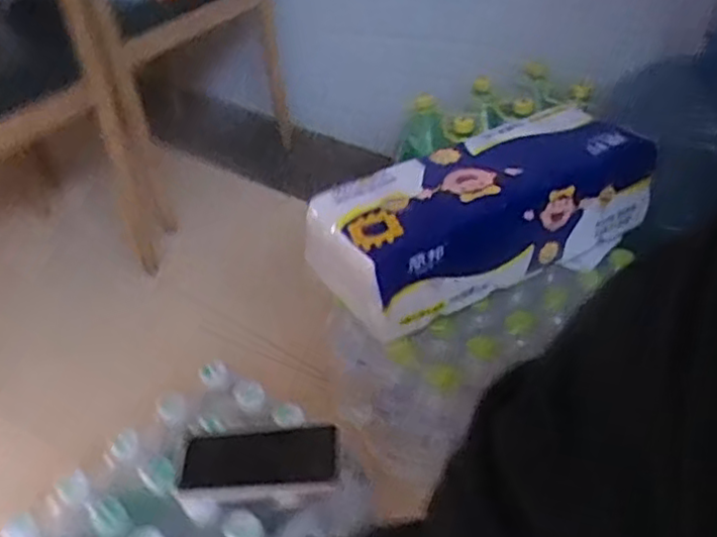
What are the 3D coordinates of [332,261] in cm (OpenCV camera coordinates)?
(-3.1, -0.8, 86.3)

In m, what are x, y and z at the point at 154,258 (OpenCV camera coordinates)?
(-0.391, -0.018, 1.377)

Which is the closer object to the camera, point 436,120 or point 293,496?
point 293,496

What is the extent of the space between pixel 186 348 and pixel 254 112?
68.4cm

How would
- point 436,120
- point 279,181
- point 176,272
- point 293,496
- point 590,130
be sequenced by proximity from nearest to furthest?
point 293,496
point 590,130
point 436,120
point 176,272
point 279,181

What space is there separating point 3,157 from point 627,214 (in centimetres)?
128.2

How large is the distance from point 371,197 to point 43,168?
0.98m

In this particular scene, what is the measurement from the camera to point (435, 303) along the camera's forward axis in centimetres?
85.3

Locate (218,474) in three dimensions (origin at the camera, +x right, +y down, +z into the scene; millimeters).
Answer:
(-142, 210, 733)

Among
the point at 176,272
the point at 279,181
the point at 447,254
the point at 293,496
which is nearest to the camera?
the point at 293,496

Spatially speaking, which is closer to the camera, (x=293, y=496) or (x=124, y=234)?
(x=293, y=496)

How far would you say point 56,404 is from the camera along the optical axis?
1.24 metres

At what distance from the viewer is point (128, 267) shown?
1373 millimetres

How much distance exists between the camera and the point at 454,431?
844mm

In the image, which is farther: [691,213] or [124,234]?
[124,234]

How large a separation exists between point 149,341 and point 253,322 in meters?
0.20

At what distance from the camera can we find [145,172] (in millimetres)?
1338

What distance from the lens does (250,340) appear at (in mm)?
1279

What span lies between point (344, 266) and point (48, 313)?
0.73 m

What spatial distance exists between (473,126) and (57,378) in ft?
2.75

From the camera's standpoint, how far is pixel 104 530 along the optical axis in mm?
697

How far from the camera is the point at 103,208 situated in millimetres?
1357

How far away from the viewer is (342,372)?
102.9cm
